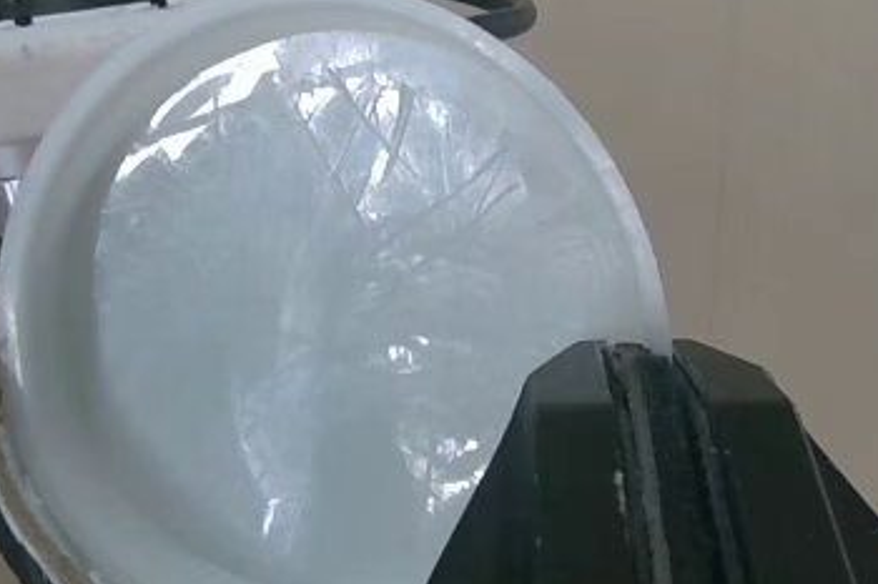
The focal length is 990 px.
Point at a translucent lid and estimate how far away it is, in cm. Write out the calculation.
Pixel: (314, 216)
Opposite edges: (85, 565), (510, 53)
Apparent span = sqrt((510 - 85)^2 + (565 - 53)^2) = 665 px
True span: about 7.0 cm
Depth = focal length * true span / apparent span = 990 * 7.0 / 665 = 10.4 cm
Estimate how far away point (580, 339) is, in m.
0.112
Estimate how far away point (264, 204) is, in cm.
10.7
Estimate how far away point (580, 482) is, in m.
0.068
